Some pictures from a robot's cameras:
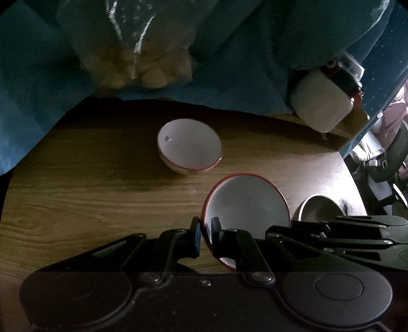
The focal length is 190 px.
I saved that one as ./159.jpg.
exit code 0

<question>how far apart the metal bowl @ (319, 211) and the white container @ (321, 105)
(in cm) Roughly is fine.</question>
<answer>Just about 17 centimetres.</answer>
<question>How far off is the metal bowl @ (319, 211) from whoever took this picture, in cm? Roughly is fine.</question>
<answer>The camera is 25 centimetres from the metal bowl @ (319, 211).</answer>
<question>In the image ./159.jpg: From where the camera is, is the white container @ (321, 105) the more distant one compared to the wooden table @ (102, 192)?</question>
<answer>Yes.</answer>
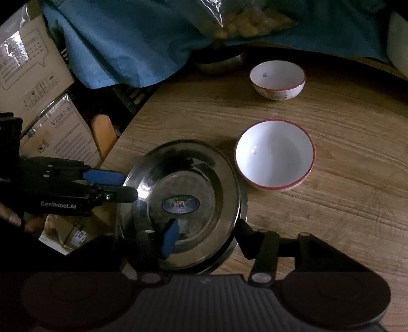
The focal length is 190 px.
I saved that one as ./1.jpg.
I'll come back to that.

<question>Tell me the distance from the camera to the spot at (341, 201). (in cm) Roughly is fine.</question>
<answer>Maybe 18 centimetres.</answer>
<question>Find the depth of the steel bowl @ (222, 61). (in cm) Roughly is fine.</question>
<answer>It's roughly 29 centimetres from the lens.</answer>
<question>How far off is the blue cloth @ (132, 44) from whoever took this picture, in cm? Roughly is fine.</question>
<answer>It's about 28 centimetres away.</answer>
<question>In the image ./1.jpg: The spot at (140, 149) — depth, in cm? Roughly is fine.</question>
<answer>The spot at (140, 149) sits about 32 centimetres away.</answer>
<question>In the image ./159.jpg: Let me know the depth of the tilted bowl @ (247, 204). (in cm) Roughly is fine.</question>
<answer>The camera is 18 centimetres from the tilted bowl @ (247, 204).</answer>
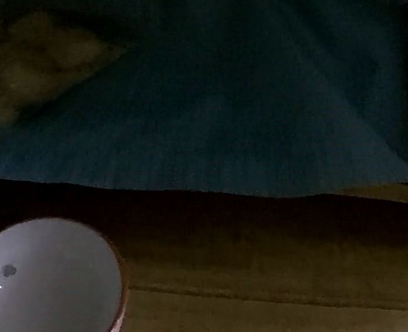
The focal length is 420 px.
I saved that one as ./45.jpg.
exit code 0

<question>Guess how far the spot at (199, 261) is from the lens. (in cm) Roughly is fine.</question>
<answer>23 centimetres.</answer>
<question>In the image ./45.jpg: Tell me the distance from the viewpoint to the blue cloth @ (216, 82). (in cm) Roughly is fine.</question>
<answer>That's 21 centimetres.</answer>
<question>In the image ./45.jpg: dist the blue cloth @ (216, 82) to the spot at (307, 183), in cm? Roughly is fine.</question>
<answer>About 7 centimetres.</answer>
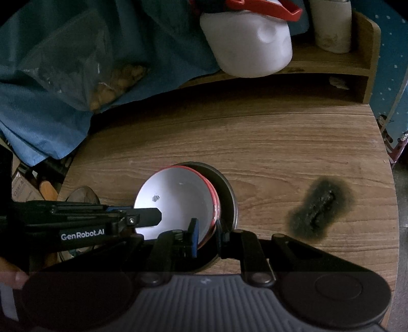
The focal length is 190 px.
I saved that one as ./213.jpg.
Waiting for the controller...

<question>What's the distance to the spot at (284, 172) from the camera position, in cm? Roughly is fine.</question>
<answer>Roughly 21 centimetres from the viewpoint.</answer>
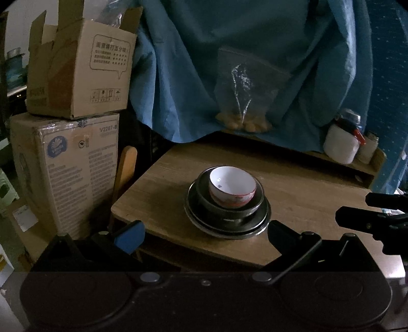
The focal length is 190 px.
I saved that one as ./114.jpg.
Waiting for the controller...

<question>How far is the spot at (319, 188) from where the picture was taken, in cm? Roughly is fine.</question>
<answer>About 46 centimetres.</answer>
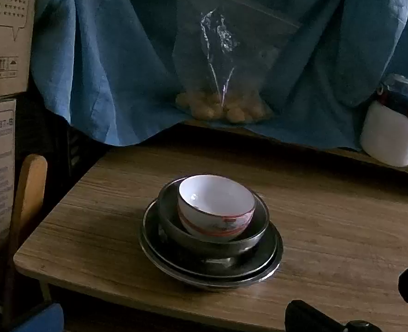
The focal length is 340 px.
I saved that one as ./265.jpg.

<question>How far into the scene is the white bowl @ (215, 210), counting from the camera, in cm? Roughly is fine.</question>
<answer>That's 35 centimetres.</answer>
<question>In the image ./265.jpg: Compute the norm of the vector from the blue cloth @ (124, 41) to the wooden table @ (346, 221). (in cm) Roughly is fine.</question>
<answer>Approximately 44 centimetres.</answer>
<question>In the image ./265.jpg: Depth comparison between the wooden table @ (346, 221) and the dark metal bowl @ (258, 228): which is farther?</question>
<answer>The wooden table is deeper.</answer>
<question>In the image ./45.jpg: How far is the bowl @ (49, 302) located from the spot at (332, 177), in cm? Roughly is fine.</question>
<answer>Best guess: 15 centimetres.</answer>
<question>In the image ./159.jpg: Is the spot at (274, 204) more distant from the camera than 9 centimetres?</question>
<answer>Yes.</answer>
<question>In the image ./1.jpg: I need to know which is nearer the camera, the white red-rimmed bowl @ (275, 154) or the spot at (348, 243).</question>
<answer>I'd say the spot at (348, 243).</answer>
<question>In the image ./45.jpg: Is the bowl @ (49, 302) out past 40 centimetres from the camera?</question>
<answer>No.</answer>
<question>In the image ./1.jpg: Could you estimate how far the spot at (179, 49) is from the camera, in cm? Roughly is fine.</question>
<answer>It's roughly 33 centimetres from the lens.</answer>
